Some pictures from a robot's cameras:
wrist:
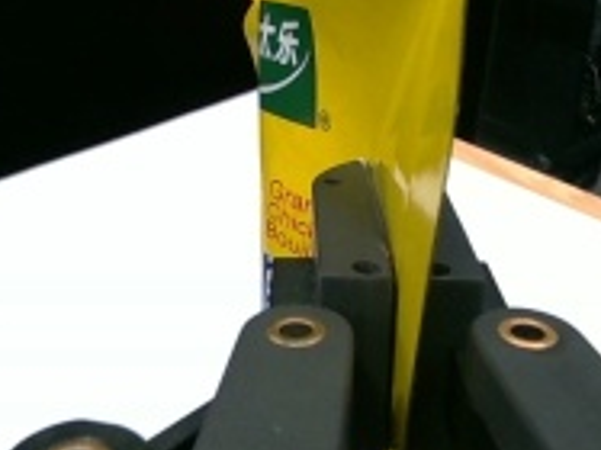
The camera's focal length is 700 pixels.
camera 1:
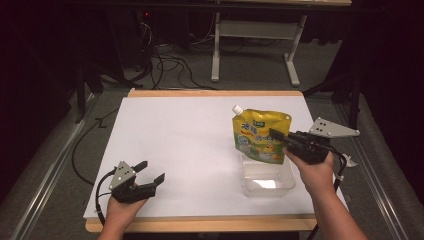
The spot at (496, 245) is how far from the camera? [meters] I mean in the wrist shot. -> Roughly 0.478 meters.
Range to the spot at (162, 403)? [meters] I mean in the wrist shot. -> Roughly 0.383 meters.
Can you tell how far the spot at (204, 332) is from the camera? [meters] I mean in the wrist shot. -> Roughly 0.428 meters.
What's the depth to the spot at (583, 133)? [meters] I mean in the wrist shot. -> Roughly 1.678 meters.
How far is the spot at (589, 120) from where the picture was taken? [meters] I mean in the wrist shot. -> Roughly 1.691 meters.
